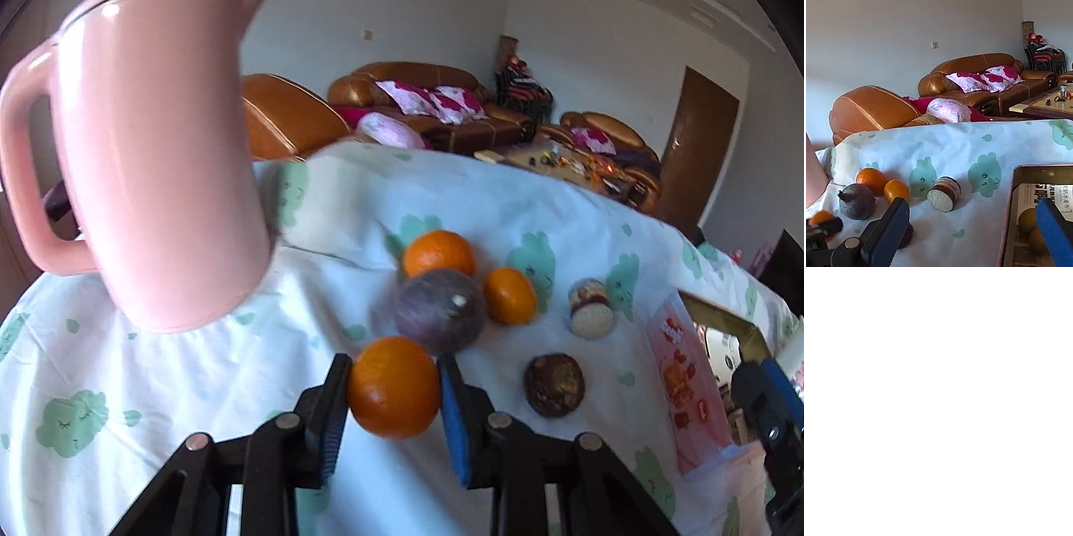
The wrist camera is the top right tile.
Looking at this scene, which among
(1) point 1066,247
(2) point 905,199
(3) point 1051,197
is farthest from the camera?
(2) point 905,199

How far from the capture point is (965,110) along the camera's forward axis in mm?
1431

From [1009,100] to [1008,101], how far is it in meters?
0.021

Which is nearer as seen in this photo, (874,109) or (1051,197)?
(1051,197)

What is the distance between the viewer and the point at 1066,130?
25.3 cm

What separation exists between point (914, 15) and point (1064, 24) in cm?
303.2

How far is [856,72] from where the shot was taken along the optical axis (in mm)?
2201

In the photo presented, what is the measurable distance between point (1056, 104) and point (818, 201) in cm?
174.0

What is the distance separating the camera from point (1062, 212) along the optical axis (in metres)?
0.189

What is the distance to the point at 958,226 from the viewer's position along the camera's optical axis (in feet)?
0.696

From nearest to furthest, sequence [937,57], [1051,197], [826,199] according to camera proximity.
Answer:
1. [1051,197]
2. [826,199]
3. [937,57]

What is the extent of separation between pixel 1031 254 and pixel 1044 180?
0.311 feet

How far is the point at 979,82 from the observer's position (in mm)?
2383

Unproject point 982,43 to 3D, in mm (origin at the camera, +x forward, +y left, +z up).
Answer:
(3329, -706, 1564)

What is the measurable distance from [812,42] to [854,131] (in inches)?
51.99

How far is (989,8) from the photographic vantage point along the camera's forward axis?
328.6cm

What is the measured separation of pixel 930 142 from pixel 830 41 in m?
2.275

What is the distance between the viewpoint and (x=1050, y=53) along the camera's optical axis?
334.5cm

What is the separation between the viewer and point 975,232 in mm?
197

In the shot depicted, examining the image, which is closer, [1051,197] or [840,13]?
[1051,197]

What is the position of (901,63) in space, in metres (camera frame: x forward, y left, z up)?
(2.531, 0.506, 0.890)

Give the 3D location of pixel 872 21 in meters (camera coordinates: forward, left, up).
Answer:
(2.178, 0.847, 1.350)

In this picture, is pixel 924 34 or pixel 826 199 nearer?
pixel 826 199
